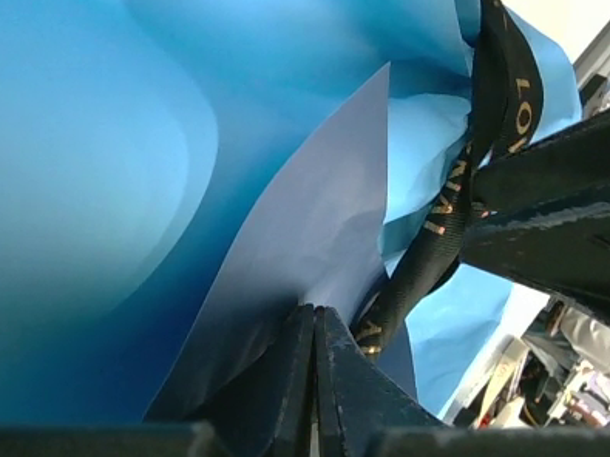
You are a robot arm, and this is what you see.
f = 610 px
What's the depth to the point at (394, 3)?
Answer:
14.8 cm
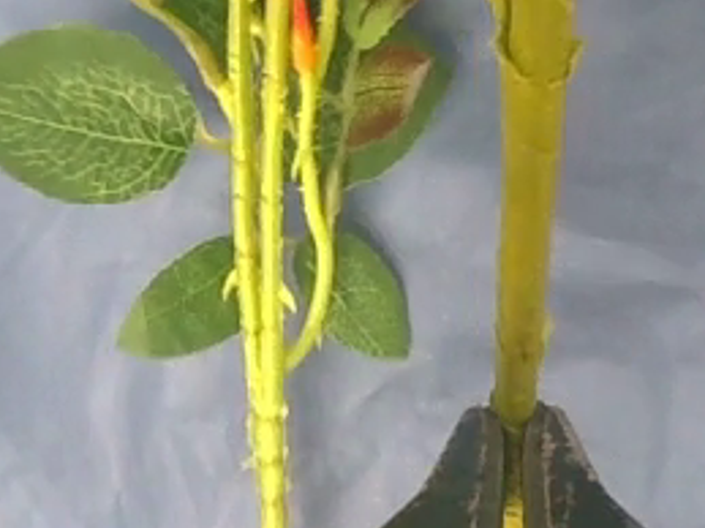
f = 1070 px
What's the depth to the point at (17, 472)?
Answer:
26.2 cm
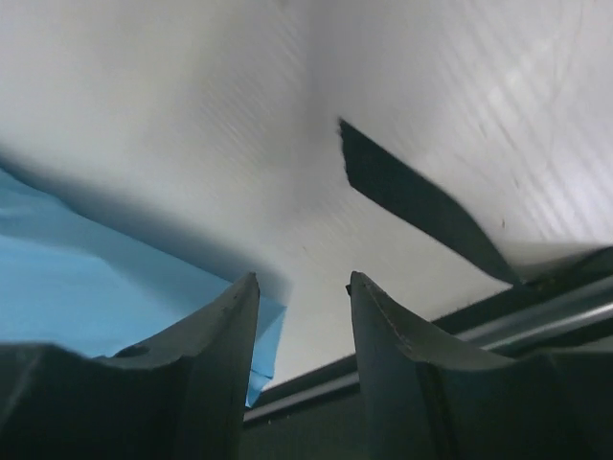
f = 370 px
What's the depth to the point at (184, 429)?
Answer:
6.3 cm
